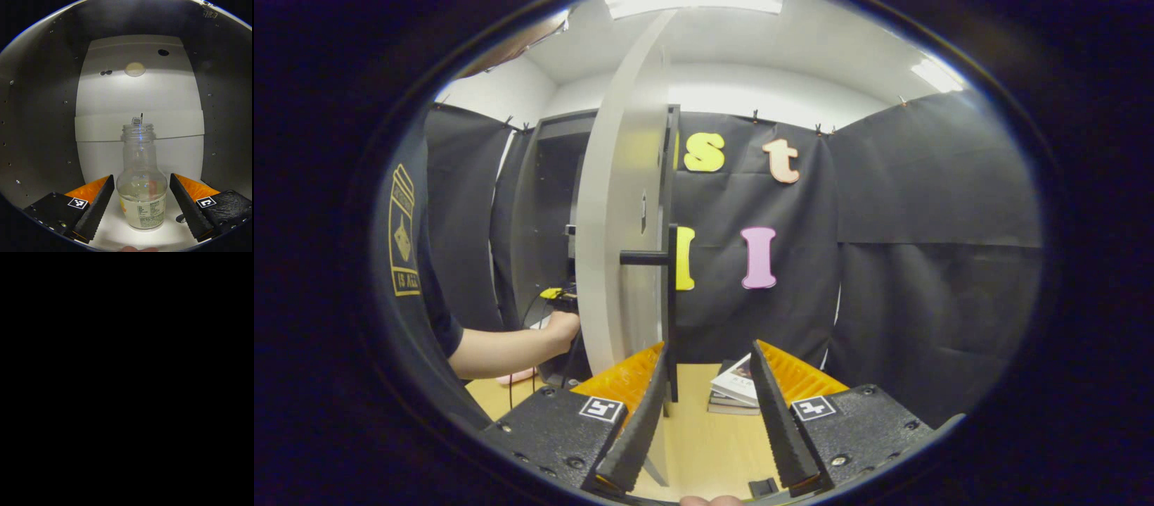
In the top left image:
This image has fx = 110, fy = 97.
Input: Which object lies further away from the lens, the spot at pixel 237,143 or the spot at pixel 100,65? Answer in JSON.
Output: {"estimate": "spot at pixel 100,65"}
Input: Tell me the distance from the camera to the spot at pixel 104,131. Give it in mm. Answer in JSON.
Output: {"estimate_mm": 269}
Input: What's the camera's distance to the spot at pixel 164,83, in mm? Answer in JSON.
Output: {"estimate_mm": 260}
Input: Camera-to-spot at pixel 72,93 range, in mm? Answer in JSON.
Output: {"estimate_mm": 276}
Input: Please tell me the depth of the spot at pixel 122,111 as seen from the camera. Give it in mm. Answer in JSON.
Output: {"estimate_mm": 268}
